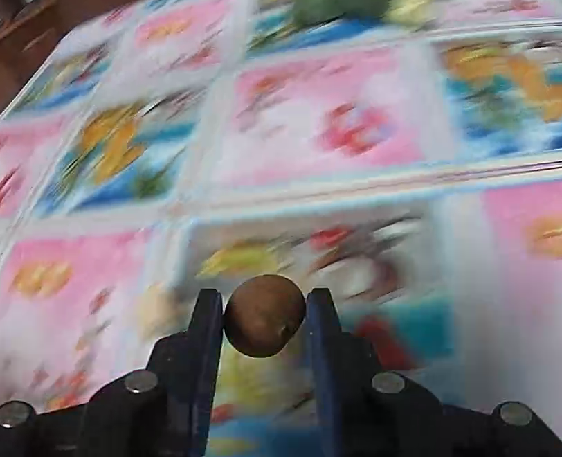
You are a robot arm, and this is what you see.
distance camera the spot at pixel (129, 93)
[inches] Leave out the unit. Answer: 13.8
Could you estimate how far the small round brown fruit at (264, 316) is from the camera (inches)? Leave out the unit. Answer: 4.8
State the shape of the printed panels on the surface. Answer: The panels are roughly rectangular.
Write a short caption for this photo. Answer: Gripper with a small brown ball-like object over a colorful printed surface
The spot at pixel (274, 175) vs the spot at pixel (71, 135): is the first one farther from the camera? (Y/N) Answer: N.
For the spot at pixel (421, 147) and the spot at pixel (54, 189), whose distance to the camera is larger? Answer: spot at pixel (54, 189)
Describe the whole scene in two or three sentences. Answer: A black two-fingered gripper reaches in from the bottom of the frame with a small round brown object between its fingertips. Below it is a blurry surface covered in a colorful printed pattern of pink and blue panels separated by pale borders. A few out-of-focus items, including something dark green, are partly visible along the top edge.
